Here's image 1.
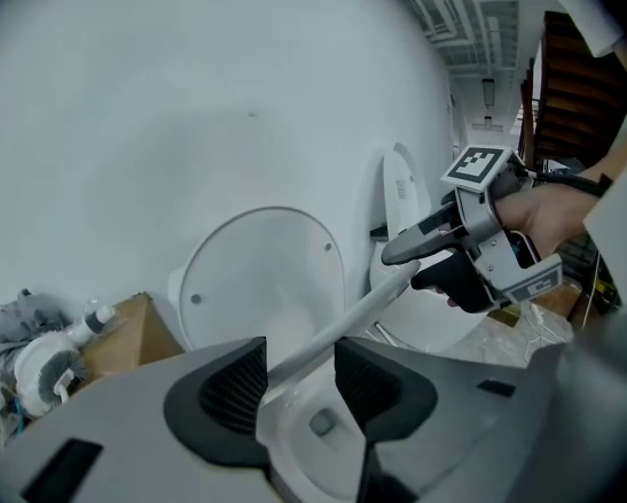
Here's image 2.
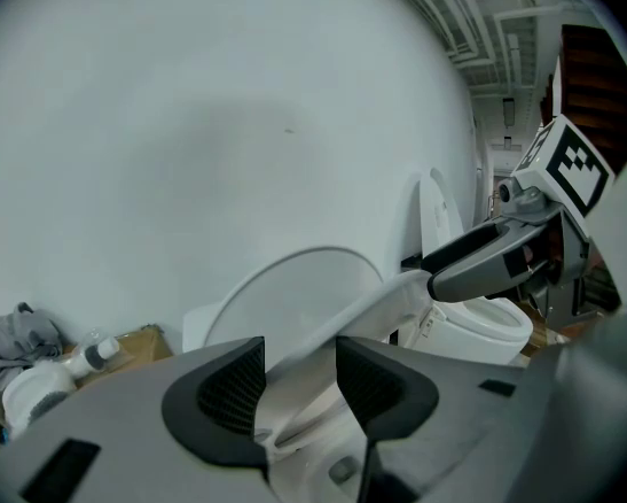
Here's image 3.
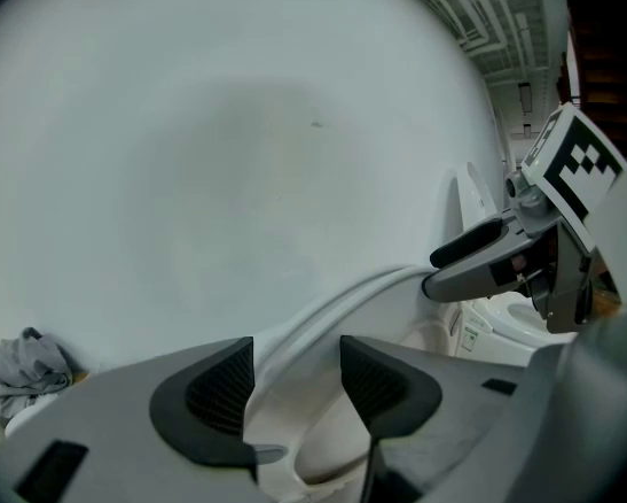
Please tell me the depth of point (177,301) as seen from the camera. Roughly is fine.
246 millimeters.

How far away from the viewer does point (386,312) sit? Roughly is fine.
118 millimeters.

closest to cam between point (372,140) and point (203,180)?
Point (203,180).

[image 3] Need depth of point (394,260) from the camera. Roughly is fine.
499 millimeters.

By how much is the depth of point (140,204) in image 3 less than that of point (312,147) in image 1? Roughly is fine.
344 millimeters.

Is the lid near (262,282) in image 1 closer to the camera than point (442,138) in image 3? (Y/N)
Y.

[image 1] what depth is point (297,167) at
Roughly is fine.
525 millimeters.

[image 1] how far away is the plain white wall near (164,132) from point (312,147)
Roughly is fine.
437 millimeters.

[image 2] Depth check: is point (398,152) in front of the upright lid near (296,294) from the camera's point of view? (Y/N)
N.

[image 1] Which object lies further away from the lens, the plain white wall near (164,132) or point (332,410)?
Point (332,410).

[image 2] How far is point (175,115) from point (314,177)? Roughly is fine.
350 millimeters.

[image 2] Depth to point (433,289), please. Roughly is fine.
123 millimeters.

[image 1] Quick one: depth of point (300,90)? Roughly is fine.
446 millimeters.

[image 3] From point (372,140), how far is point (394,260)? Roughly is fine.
340 millimeters.

